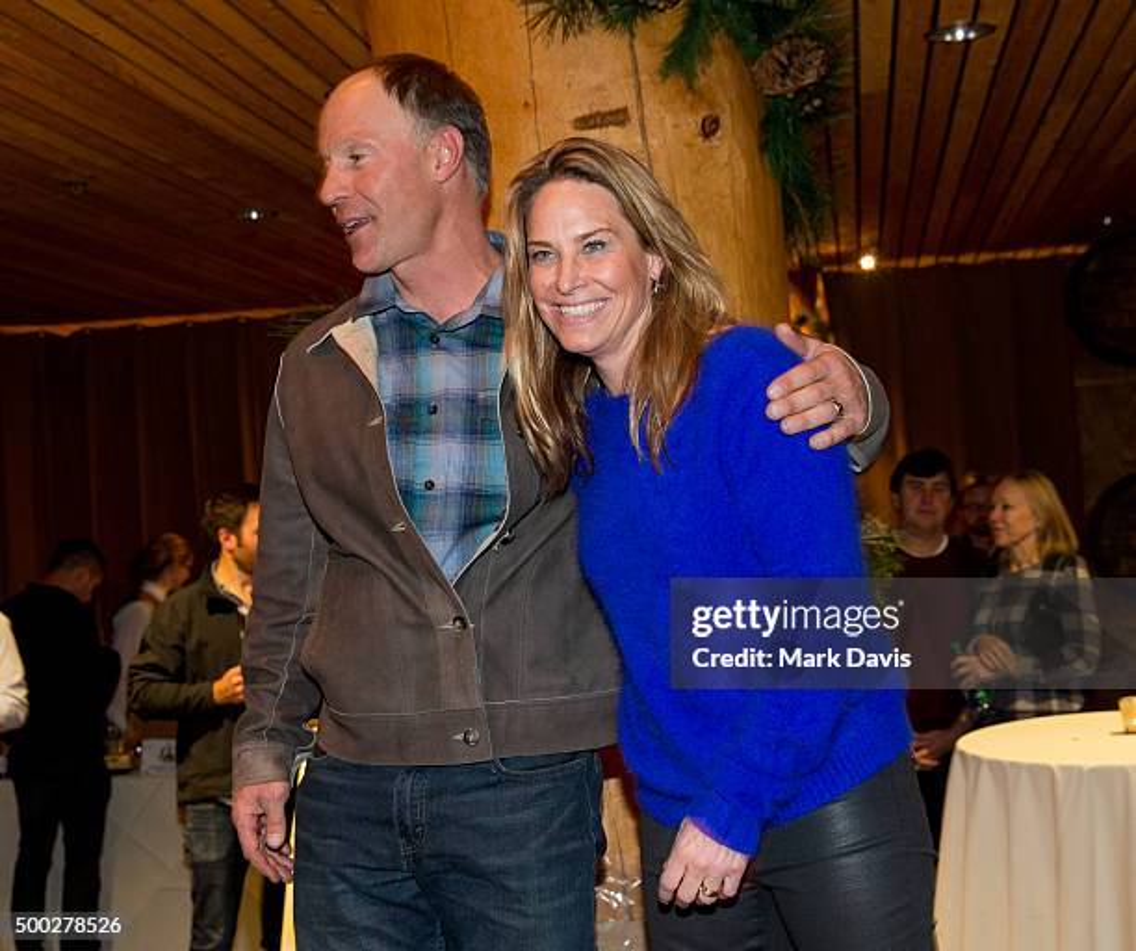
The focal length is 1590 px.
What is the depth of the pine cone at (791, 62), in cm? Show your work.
Edges: (751, 68), (829, 67)
True size ≈ 13.9 cm
Size in pixels = √((829 - 751)² + (68 - 67)²) = 78 px
Depth = focal length · true size / size in pixels = 1590 · 13.9 / 78 = 283.3 cm
